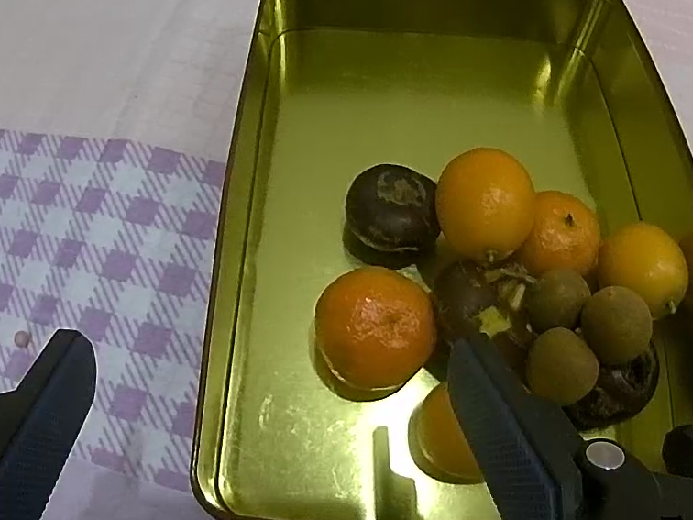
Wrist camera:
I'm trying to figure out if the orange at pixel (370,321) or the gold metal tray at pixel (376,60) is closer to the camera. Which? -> orange
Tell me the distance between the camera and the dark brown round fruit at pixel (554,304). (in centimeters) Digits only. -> 16.5
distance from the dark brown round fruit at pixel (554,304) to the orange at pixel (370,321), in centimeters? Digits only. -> 6.2
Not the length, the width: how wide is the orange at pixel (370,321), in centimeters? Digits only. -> 3.8
